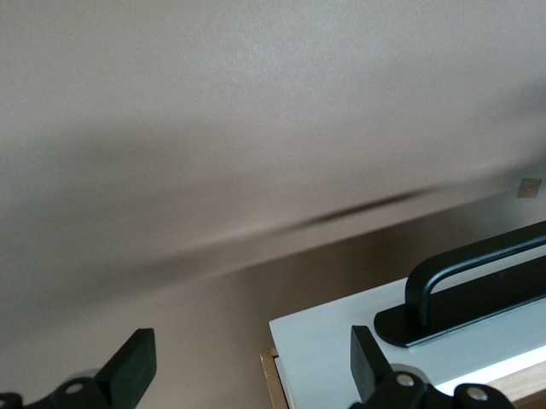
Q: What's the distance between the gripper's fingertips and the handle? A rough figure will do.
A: 11 cm
